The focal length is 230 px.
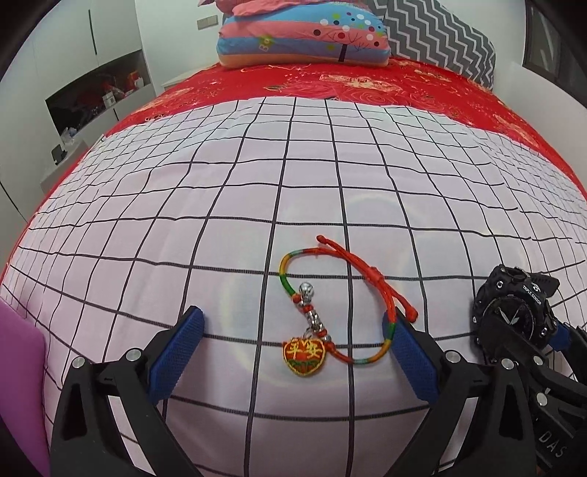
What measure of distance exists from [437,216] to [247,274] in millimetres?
147

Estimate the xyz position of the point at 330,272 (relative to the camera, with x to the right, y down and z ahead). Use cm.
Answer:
(2.1, 1.5, 12.5)

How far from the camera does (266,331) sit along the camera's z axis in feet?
0.353

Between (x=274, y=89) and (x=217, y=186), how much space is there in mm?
347

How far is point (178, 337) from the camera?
0.081 metres

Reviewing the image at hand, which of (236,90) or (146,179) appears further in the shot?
(236,90)

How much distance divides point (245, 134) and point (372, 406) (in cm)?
26.7

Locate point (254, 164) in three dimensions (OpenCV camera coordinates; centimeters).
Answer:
(-3.6, -7.2, 19.2)

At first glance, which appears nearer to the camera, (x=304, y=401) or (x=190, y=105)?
(x=304, y=401)

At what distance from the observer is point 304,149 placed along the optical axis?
0.205 m

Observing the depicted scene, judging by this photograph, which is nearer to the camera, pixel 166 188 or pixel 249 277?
pixel 249 277

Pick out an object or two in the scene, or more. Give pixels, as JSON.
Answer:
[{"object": "cord bracelet", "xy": [330, 308]}]

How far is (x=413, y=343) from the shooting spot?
7.7cm

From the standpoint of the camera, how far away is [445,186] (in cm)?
17.5

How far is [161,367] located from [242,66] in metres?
0.916

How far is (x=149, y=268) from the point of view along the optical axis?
127 mm

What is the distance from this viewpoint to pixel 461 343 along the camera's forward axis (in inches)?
3.75

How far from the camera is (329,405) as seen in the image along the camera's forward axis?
0.278ft
